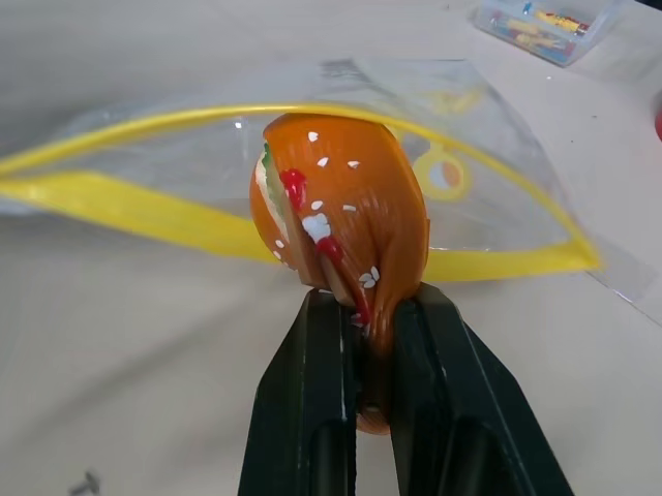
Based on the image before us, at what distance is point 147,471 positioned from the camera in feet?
0.41

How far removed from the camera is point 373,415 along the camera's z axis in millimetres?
75

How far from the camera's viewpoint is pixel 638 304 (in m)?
0.18

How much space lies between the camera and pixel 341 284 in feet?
0.24

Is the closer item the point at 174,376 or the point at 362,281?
the point at 362,281

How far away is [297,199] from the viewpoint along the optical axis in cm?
7.4

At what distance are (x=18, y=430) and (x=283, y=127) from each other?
13.2 centimetres

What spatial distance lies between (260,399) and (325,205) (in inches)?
1.34

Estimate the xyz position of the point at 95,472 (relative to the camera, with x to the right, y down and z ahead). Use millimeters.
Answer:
(-71, 69, 125)

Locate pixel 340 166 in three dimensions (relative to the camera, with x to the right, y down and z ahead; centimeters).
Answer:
(0.3, -1.5, 7.3)

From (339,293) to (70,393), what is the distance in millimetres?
118

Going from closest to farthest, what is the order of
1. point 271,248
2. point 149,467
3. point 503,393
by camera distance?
point 503,393 < point 271,248 < point 149,467

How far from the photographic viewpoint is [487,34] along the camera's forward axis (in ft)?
1.10

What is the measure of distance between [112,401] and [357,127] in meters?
0.12

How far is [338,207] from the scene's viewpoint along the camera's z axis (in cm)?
7.2

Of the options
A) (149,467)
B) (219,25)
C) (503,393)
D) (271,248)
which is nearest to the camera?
(503,393)

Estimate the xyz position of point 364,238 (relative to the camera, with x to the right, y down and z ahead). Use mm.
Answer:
(7, -2, 72)

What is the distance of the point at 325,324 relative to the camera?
0.07 meters

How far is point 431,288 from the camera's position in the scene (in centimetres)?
7.6

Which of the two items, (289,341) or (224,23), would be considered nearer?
(289,341)

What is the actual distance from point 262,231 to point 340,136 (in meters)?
0.03

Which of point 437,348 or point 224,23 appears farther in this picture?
point 224,23

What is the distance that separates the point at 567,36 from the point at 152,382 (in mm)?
360
